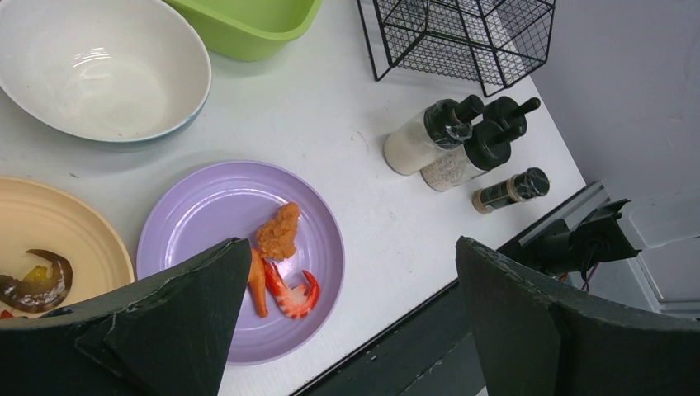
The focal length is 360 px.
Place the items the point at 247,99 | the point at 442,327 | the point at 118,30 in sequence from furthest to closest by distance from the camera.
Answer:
1. the point at 442,327
2. the point at 247,99
3. the point at 118,30

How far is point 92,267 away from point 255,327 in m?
0.151

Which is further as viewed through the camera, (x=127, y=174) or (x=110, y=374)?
(x=127, y=174)

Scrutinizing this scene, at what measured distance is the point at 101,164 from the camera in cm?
33.2

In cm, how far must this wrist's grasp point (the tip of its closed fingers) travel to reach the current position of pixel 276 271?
23.5

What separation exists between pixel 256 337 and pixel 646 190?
788 mm

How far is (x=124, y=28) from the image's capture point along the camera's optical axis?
0.335 meters

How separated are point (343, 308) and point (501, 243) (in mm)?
296

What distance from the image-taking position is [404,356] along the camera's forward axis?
1.402ft

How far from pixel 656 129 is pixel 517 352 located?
0.797m

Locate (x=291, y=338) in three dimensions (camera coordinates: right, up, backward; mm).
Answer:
(-63, -137, -356)

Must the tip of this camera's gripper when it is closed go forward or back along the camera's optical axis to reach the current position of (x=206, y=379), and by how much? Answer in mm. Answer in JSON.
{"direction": "back", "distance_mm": 41}

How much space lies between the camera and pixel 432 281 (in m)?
0.479

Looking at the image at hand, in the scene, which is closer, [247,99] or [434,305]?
[247,99]

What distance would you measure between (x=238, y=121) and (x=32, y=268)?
0.751ft

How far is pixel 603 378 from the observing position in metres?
0.061

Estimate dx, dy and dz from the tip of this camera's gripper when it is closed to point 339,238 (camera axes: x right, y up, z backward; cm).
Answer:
(-1.6, -2.2, -25.0)

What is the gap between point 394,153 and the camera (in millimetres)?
479

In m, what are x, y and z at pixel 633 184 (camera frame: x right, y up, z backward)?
(0.570, 0.035, -0.725)

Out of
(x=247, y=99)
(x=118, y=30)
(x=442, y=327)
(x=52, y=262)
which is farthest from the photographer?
(x=442, y=327)

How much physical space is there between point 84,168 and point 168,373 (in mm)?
321

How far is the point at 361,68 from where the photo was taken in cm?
52.6

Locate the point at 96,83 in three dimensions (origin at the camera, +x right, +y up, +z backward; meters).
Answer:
(-0.247, 0.112, -0.338)

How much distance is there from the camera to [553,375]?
0.075m

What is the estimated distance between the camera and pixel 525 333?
8.8 cm

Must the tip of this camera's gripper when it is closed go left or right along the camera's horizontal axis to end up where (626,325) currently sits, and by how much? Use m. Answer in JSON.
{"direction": "right", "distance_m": 0.047}

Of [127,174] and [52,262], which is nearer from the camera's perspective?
[52,262]
